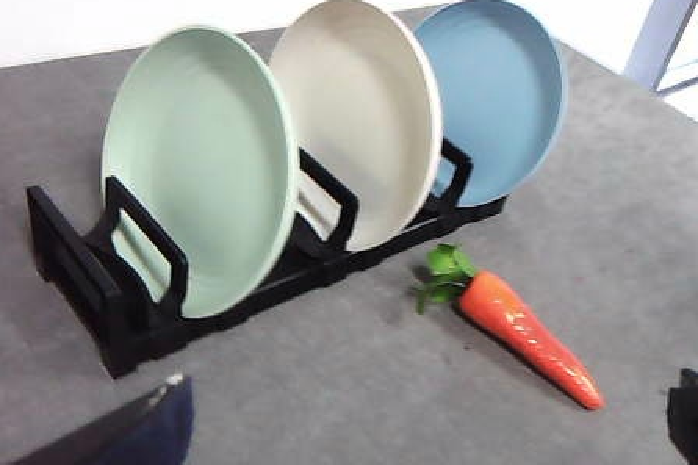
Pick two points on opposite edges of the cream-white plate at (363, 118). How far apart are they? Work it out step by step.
True size ≈ 19.3 cm
Edge pixels: (316, 5), (416, 214)
Apparent size = sqrt((416 - 316)^2 + (214 - 5)^2) = 232 px
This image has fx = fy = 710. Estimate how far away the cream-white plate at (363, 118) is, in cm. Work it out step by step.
Distance from the camera = focal length * true size / apparent size = 710 * 19.3 / 232 = 59.1 cm
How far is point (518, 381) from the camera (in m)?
0.558
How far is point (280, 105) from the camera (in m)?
0.466
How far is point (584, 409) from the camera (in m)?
0.553
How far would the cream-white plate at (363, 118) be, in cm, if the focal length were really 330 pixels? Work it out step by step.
Distance from the camera = focal length * true size / apparent size = 330 * 19.3 / 232 = 27.5 cm
